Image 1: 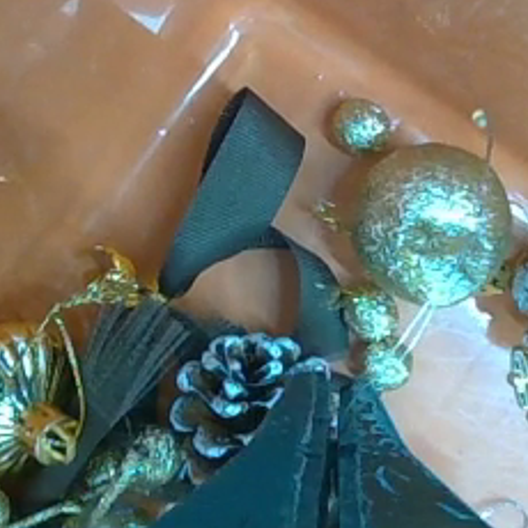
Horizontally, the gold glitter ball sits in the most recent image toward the right.
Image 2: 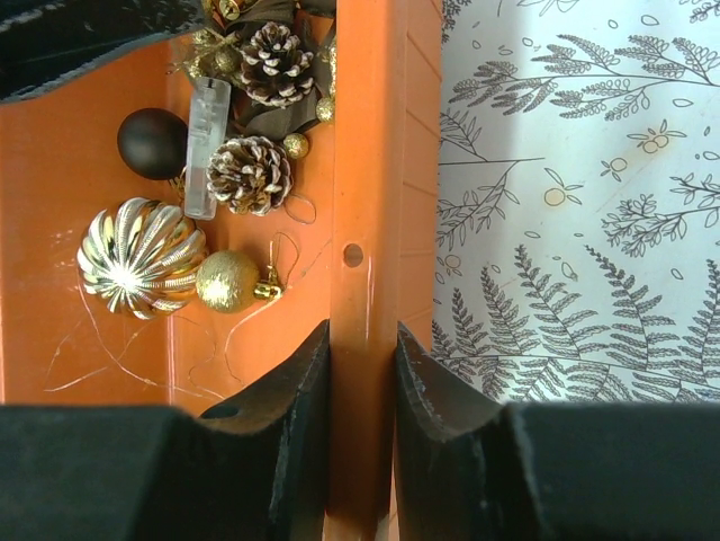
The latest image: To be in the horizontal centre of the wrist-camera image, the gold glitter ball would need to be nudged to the right.
